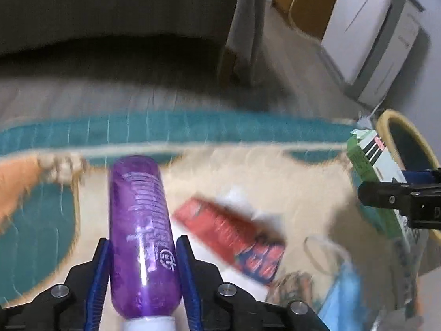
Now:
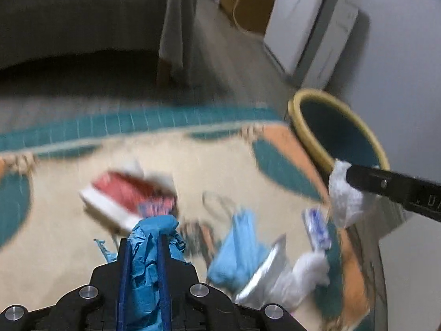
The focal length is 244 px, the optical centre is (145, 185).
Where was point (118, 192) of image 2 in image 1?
[210, 231]
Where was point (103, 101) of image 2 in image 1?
[157, 91]
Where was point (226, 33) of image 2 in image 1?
[282, 32]
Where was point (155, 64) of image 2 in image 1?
[216, 56]
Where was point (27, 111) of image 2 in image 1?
[68, 94]
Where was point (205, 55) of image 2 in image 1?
[264, 53]
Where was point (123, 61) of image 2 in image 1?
[178, 49]
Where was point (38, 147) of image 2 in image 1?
[88, 147]
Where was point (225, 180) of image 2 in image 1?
[327, 218]
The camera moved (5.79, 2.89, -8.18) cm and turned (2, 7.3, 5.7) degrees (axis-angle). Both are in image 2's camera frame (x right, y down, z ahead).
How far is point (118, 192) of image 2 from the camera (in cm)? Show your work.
In image 1: (210, 231)
Lens distortion: small
Corrected for the turn = (210, 231) rotated by (-2, -7.3, -5.7) degrees = (183, 233)
Disparity in x = 183 - 118 = 65 px
Pixels from centre = 183 - 145 = 38 px
Depth = (focal length * move right - pixels from centre * move ahead) / disparity = (244 * 5.79 - 38 * (-8.18)) / 65 = (1412.76 - (-310.84)) / 65 = 1723.6 / 65 = 26.5 cm
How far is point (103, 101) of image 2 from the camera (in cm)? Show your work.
In image 1: (157, 91)
Lens distortion: too large to triangulate
Estimated depth ~ 71.5 cm
